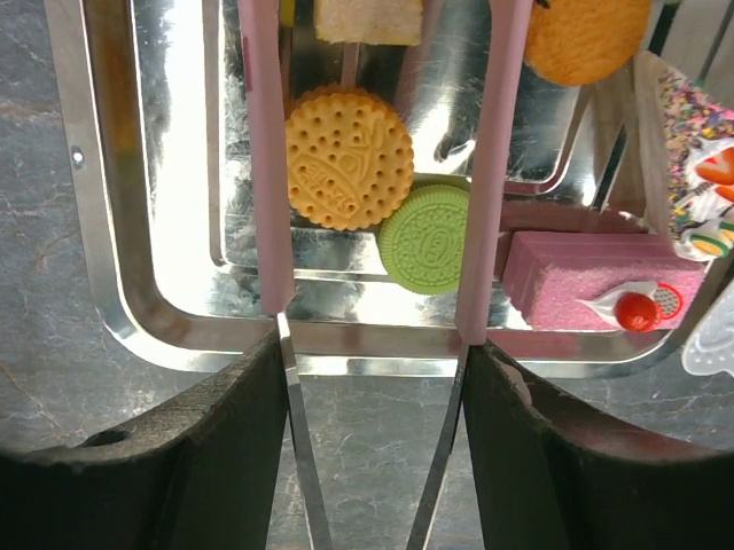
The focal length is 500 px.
(1) please estimate depth for the surface at (471,103)
Answer in a sentence.
Solution: I'd say 6.9 inches.
(2) For my depth test, please say which of the surface at (216,487) and the surface at (614,199) is the farther object. Tell me briefly.
Solution: The surface at (614,199).
(3) how far away is the surface at (164,218) from the camera in this shot
Tell me briefly.
Solution: About 7.2 inches.
(4) Need depth of the surface at (436,400) from the camera. Tell me briefly.
Solution: 9.6 inches.
(5) In this image, is the surface at (59,120) over 15 inches away from the camera? Write 1 for yes and 0 for no.
Solution: 0
(6) Guess how far the surface at (80,155) is from the lens. Tell me briefly.
Solution: Somewhere near 6.3 inches.
(7) What is the Euclidean distance between the surface at (164,218) and the surface at (216,487)? Tell me briefly.
Solution: ~5.1 inches
